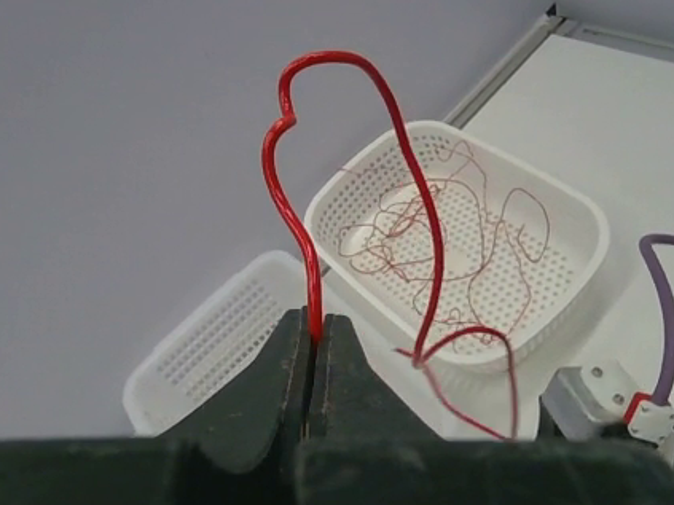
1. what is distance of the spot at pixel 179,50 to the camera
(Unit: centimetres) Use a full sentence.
From where the picture was taken, the spot at pixel 179,50 is about 62.8 centimetres away.
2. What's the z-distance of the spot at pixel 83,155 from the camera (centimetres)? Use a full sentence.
In camera coordinates, the spot at pixel 83,155 has a depth of 61.2 centimetres.
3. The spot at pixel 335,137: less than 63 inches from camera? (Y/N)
Y
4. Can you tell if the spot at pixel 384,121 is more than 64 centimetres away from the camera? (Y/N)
Y
